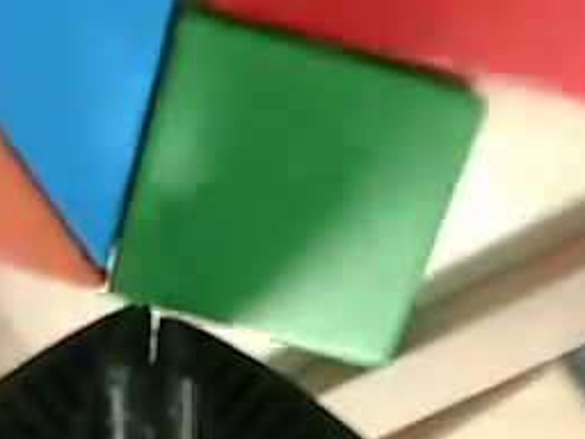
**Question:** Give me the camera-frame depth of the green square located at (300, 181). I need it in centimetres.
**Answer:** Roughly 11.4 cm from the viewpoint.

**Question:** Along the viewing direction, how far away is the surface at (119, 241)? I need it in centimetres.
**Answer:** 11.7 cm from the camera.

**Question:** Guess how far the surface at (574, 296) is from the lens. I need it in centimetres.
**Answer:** About 12.6 cm.

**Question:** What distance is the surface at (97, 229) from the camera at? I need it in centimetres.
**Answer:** Approximately 11.8 cm.

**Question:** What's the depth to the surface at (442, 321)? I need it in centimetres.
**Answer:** Somewhere near 12.9 cm.

